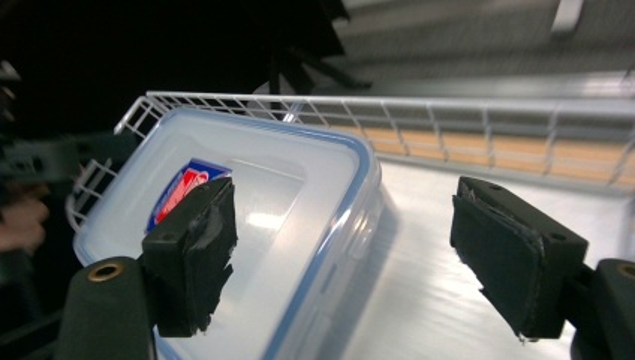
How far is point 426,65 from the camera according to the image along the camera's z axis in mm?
1259

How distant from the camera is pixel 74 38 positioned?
0.851 meters

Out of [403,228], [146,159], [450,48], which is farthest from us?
[450,48]

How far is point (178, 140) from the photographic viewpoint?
0.236 m

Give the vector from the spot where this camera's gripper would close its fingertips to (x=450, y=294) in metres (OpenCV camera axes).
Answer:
(0.062, 0.054, 0.060)

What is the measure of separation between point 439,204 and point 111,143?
0.865ft

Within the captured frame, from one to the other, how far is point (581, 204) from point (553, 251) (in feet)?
0.454

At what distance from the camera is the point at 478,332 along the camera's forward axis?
0.159 m

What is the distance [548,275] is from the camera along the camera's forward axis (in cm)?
6.6

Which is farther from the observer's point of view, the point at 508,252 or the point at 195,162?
the point at 195,162

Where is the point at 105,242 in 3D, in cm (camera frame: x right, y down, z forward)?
(-13.9, 4.1, 21.3)

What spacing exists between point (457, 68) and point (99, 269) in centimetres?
132.3

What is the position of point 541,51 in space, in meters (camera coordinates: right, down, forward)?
(0.736, -0.419, 1.059)

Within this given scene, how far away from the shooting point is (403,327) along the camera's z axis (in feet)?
0.572

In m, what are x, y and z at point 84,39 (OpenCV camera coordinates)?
(-0.626, -0.377, 0.870)

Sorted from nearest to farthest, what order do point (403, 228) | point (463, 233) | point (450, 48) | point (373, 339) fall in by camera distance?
point (463, 233), point (373, 339), point (403, 228), point (450, 48)

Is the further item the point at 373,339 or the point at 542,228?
the point at 373,339

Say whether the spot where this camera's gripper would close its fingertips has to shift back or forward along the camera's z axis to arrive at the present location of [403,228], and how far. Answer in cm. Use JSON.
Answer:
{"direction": "forward", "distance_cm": 8.7}

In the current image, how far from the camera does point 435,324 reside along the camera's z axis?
0.169 metres

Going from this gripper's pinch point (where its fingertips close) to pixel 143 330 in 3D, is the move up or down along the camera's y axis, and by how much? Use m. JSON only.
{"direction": "down", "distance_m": 0.017}

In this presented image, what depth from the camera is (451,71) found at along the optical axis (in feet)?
3.910

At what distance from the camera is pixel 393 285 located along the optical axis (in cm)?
18.6

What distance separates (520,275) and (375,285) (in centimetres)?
12.6

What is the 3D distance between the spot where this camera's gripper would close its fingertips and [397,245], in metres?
0.099

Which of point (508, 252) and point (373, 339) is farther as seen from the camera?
point (373, 339)

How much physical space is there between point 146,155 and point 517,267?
247mm
